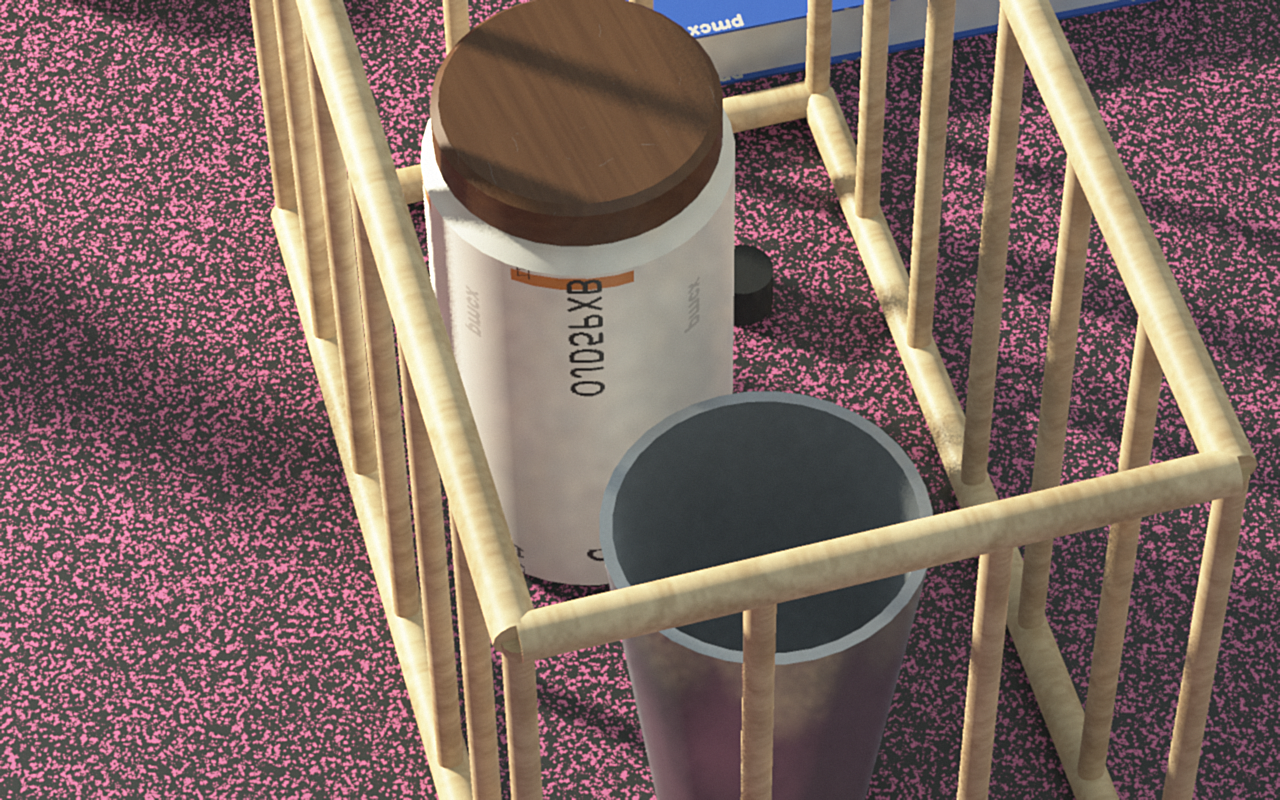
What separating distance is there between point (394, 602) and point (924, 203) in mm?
168

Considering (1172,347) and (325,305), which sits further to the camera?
(325,305)

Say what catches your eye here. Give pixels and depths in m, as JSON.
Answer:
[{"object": "jar", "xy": [579, 251], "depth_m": 0.971}]

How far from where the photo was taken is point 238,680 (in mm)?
1064

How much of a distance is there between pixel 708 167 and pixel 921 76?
22.2cm

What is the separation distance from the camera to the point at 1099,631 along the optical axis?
3.217 feet

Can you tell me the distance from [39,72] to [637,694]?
307 millimetres

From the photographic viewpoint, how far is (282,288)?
1.141 meters

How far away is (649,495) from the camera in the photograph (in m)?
0.984

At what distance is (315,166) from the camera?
1.060 metres

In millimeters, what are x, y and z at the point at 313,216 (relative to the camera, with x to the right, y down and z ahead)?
(-84, -47, 1075)

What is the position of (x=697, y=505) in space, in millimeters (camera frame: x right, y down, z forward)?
(14, 25, 1001)

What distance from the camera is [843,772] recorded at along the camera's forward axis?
998 millimetres

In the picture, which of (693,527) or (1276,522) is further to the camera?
(1276,522)

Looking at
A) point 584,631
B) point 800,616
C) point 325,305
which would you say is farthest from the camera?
point 325,305

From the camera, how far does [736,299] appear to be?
44.16 inches

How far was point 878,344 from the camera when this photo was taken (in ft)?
3.697

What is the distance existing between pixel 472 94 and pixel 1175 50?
285 millimetres
